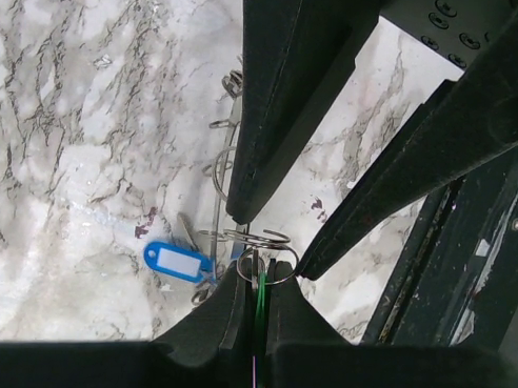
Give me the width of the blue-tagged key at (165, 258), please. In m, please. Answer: Close to 0.021 metres.
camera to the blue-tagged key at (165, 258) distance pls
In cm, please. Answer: 29.3 centimetres.
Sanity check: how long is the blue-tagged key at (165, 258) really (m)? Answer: About 0.049 metres.
